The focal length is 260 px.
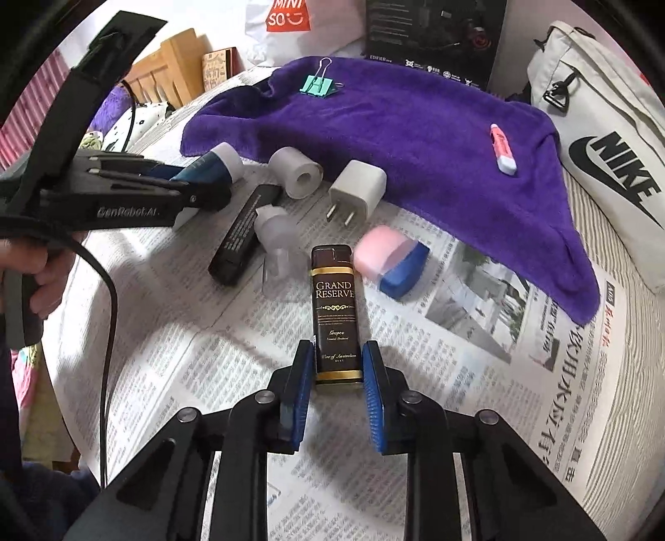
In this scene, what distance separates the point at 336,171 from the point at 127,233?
0.19m

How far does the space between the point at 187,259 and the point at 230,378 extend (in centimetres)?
8.9

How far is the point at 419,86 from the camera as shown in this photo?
0.756ft

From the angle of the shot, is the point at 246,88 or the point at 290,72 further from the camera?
the point at 290,72

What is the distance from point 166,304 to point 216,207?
0.258 feet

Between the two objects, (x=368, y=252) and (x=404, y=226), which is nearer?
(x=368, y=252)

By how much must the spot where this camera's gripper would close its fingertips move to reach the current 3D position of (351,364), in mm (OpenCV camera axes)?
(5, 1, -15)

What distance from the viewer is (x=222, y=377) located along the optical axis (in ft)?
0.39

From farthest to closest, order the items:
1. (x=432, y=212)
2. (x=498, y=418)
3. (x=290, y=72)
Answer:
(x=290, y=72)
(x=432, y=212)
(x=498, y=418)

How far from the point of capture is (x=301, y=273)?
0.455 feet

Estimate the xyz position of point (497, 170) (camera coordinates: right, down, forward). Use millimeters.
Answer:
(141, -99, 178)

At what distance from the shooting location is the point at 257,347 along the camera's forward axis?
0.13 meters

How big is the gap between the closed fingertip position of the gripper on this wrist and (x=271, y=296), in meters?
0.05

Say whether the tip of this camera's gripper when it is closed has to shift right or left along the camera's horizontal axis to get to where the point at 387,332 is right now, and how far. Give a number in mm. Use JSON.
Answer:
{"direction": "right", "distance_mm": 24}

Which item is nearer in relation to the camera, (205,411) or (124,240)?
(205,411)

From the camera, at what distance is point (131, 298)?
0.460ft

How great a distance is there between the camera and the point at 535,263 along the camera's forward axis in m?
0.12

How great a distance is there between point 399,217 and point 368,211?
2.7cm

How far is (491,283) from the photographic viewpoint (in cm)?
13.9

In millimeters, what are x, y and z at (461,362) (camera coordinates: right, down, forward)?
(66, 42, 120)

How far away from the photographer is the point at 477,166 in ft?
0.59

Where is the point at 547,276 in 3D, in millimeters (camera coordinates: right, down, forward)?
(134, -4, 123)

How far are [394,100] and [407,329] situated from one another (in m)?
0.26

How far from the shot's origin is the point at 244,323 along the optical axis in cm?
13.3

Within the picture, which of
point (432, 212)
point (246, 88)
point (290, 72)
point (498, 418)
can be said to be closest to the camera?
point (498, 418)

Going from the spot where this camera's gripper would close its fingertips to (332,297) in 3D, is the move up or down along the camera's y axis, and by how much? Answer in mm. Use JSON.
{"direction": "up", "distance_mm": 29}

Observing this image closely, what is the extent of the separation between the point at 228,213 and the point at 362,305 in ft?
0.39
